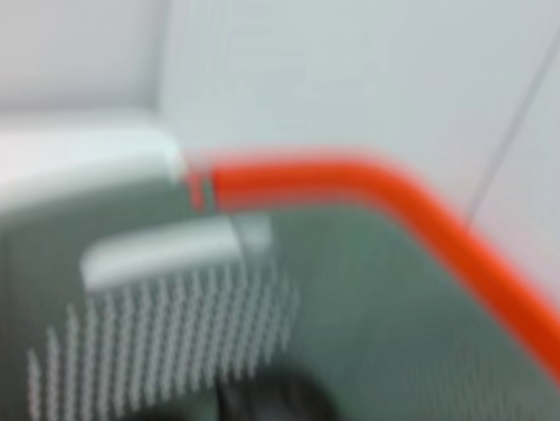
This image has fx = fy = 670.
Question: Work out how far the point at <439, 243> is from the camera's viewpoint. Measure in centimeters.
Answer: 37.6 centimeters.

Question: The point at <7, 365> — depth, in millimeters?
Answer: 346 millimeters.

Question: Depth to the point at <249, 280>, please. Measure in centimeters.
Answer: 40.8 centimeters.

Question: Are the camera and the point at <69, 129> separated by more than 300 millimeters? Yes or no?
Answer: Yes.

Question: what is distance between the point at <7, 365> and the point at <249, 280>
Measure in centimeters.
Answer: 13.6 centimeters.

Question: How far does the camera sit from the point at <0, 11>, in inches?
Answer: 23.5 inches.

